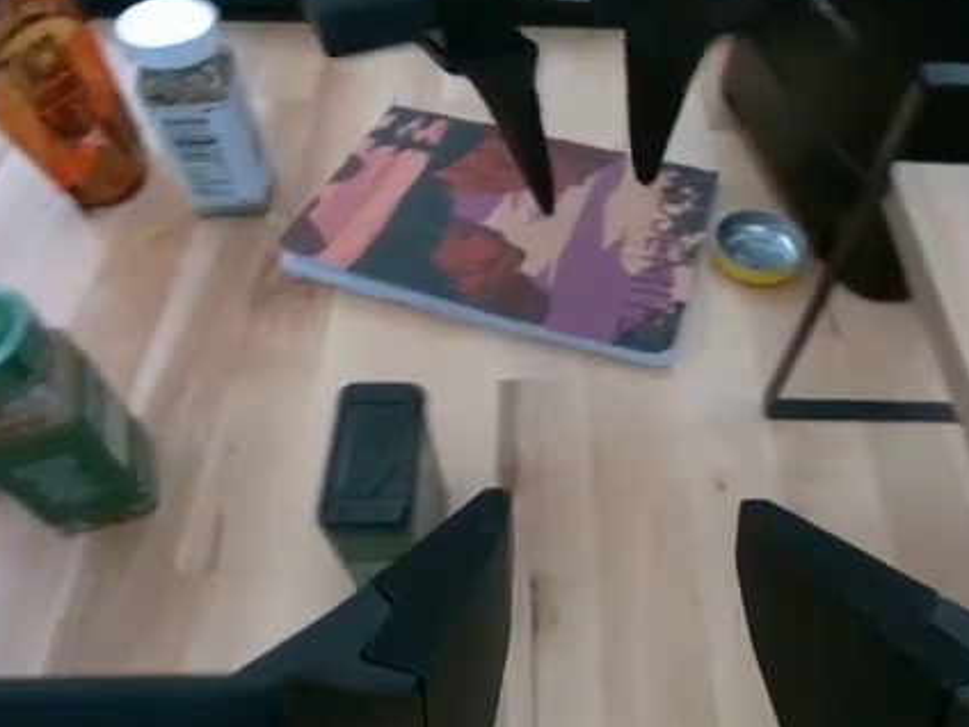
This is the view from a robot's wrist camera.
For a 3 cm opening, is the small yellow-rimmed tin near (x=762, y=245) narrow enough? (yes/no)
no
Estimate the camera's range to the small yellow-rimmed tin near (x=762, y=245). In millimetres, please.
I'd say 421 mm.
